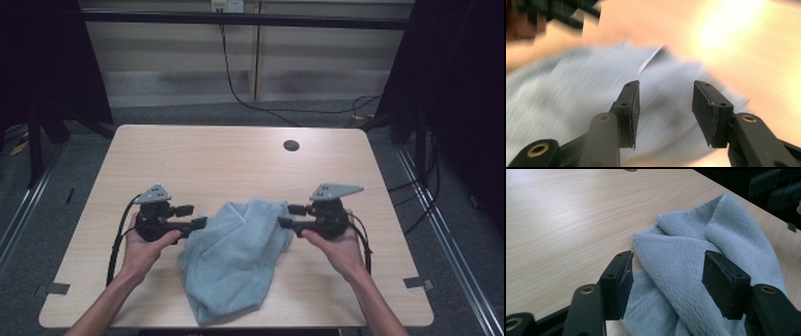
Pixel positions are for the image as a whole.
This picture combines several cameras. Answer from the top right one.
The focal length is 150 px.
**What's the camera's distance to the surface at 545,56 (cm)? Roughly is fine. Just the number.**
35

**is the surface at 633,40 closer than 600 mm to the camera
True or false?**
True

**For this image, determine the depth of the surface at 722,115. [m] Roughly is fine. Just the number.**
0.07

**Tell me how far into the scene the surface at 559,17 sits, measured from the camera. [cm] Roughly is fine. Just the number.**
20

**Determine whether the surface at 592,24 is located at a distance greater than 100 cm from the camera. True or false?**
False

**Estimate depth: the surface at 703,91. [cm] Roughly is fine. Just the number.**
9

